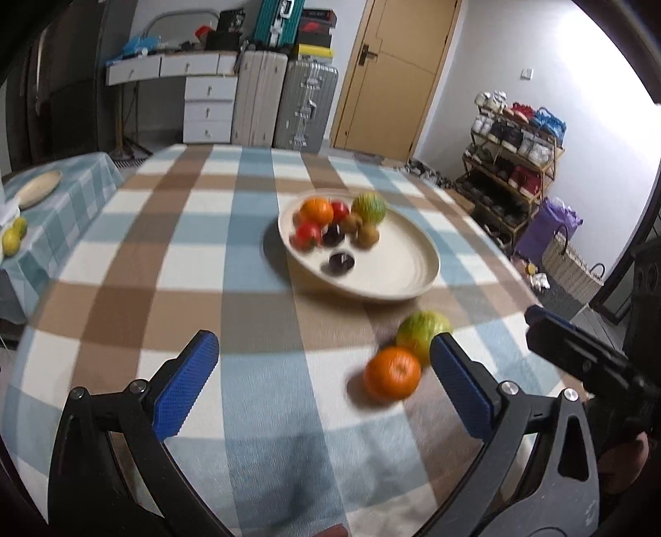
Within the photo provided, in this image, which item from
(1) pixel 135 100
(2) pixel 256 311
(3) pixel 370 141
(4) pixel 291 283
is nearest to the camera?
(2) pixel 256 311

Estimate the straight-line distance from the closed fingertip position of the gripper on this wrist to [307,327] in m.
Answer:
0.083

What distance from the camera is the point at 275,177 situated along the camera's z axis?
0.420 m

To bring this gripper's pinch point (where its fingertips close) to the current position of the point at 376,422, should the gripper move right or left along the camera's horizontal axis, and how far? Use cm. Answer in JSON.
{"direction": "right", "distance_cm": 3.9}

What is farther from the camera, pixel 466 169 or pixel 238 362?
pixel 466 169

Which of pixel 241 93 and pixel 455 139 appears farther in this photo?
pixel 455 139

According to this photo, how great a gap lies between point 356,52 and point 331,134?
82.6 cm

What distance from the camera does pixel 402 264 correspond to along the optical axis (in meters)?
0.302

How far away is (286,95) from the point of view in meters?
1.394

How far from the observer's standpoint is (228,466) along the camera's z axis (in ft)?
0.358

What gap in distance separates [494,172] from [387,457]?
68.33 inches

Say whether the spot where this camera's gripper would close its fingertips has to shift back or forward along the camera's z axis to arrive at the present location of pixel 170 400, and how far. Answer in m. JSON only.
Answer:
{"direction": "back", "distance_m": 0.066}

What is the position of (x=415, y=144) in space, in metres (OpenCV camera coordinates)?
(0.951, -1.183, 2.336)

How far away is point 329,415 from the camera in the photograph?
0.504 ft

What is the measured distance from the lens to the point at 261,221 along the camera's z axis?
31.0cm

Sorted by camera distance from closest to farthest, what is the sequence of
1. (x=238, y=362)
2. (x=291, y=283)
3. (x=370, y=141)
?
1. (x=238, y=362)
2. (x=291, y=283)
3. (x=370, y=141)

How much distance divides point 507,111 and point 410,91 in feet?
3.735

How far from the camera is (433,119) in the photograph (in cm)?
213.7

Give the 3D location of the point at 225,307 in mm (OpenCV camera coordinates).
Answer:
(-84, 42, 204)

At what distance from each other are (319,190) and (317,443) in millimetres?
365

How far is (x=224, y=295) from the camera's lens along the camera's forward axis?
212 millimetres

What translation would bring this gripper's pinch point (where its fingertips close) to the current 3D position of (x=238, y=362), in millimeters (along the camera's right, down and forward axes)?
(-63, 42, 39)

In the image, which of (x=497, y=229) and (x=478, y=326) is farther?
(x=497, y=229)

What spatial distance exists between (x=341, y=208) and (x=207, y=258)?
0.176 metres

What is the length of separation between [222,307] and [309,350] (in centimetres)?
8.2

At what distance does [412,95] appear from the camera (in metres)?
1.971

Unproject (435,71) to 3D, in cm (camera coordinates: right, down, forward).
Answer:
(108.0, -182.1, 180.0)
